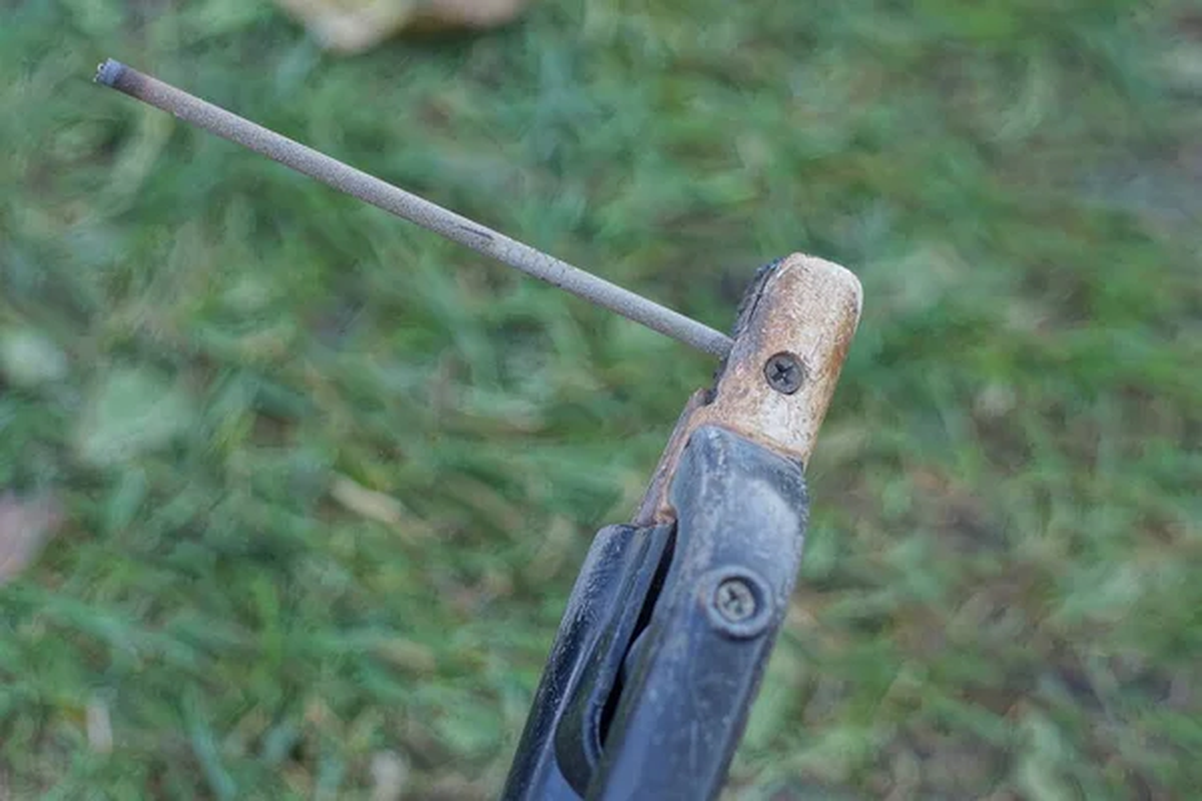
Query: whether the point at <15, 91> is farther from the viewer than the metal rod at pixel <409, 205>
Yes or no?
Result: Yes
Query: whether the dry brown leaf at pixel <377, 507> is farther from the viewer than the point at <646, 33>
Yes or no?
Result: No
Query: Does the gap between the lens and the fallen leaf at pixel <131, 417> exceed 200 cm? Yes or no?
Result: No
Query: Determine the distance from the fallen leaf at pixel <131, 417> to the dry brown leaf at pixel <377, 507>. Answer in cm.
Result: My estimate is 8.3 cm.
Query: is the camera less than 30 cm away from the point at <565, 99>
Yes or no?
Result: No
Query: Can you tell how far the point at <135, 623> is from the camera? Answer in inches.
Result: I'd say 23.7 in.
